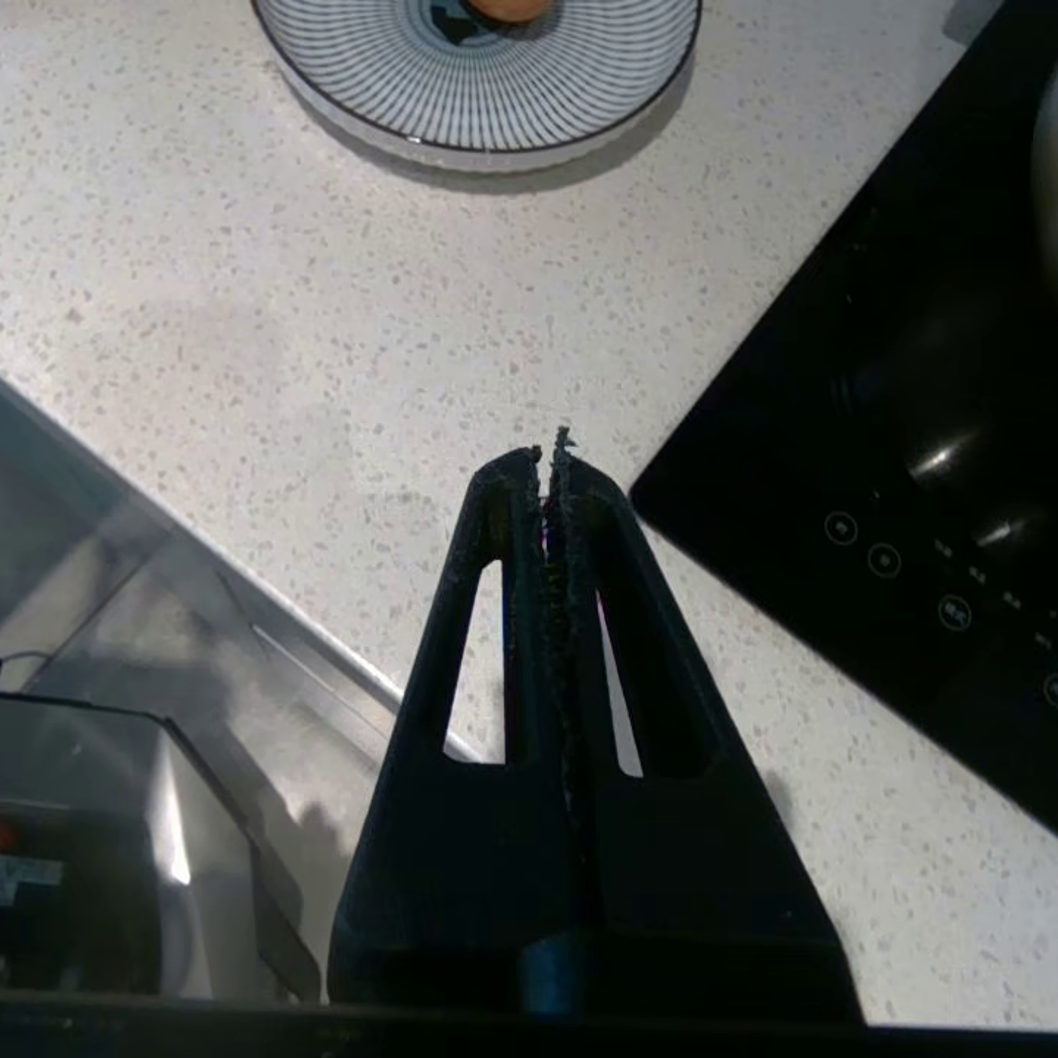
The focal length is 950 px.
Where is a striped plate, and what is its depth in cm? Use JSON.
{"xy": [468, 93], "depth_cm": 37.1}
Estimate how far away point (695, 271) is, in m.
0.368
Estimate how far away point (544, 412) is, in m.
0.344
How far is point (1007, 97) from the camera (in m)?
0.399
